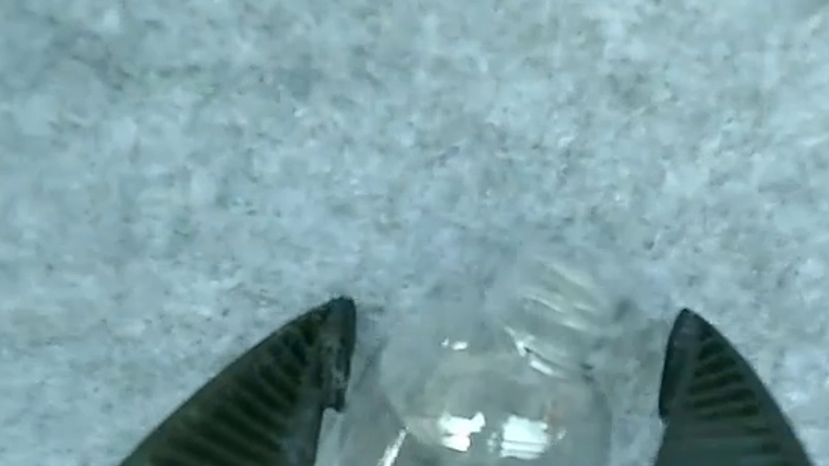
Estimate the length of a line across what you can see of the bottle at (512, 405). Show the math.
Real size ≈ 4.7 cm
Endpoints: (353, 400), (608, 408)
Size in the image = √((608 − 353)² + (408 − 400)²) = 255 px
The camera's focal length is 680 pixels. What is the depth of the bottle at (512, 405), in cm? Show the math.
Depth = focal length × real size / size in the image = 680 × 4.7 / 255 = 12.5 cm
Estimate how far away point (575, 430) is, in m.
0.124
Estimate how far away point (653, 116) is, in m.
0.109
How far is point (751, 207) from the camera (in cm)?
11.5
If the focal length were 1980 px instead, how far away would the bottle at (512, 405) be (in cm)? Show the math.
Depth = focal length × real size / size in the image = 1980 × 4.7 / 255 = 36.5 cm
